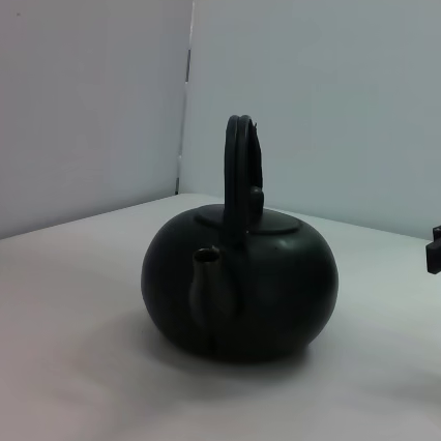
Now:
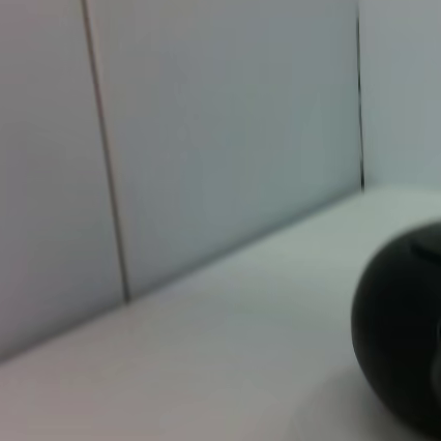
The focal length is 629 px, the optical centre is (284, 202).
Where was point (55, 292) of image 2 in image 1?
out of view
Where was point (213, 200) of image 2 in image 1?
[37, 178]
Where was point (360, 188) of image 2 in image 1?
[174, 194]
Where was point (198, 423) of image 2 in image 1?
[5, 340]
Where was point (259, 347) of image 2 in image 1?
[64, 296]
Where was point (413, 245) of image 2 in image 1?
[195, 216]
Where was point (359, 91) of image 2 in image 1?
[184, 109]
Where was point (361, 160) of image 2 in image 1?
[178, 169]
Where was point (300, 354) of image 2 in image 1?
[99, 303]
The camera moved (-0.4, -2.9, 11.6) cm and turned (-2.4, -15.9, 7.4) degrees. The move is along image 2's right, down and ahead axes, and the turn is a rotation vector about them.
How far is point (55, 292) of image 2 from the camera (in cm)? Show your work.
Match in image 1: out of view, so can't triangulate
Depth ~ 43.6 cm
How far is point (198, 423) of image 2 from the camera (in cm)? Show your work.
Match in image 1: (5, 340)
Lens distortion: small
Without the rotation = (5, 340) rotated by (2.4, 15.9, -7.4) degrees = (213, 325)
Parallax in y = 325 - 423 = -98 px
Pixels from centre = 325 - 202 = 123 px
Depth = (focal length * move down - pixels from centre * move ahead) / parallax = (629 * (-2.9) - 123 * 11.6) / (-98) = (-1824.1 - 1426.8) / (-98) = -3250.9 / (-98) = 33.2 cm
